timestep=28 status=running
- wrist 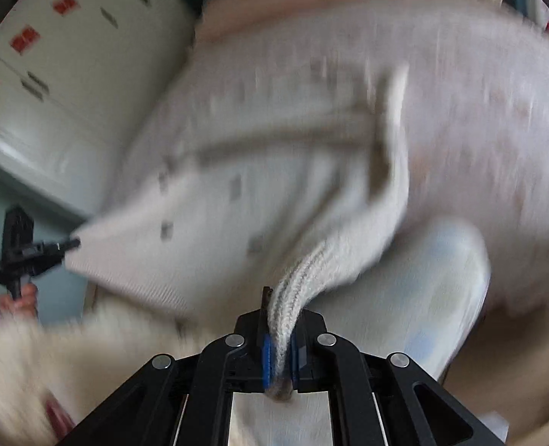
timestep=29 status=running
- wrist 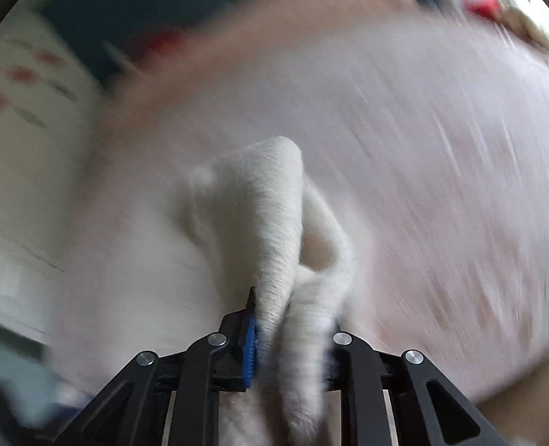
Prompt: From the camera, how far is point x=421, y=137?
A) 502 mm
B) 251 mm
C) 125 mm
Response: B

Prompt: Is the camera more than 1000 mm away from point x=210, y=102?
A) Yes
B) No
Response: B

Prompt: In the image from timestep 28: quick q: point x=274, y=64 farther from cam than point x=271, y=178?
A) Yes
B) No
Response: A

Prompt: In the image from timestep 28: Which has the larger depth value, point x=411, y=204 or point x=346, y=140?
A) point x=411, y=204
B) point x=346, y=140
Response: B

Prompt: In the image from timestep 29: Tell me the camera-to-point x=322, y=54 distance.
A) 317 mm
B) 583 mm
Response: B

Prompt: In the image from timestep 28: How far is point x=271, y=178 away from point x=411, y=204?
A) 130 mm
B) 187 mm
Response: B

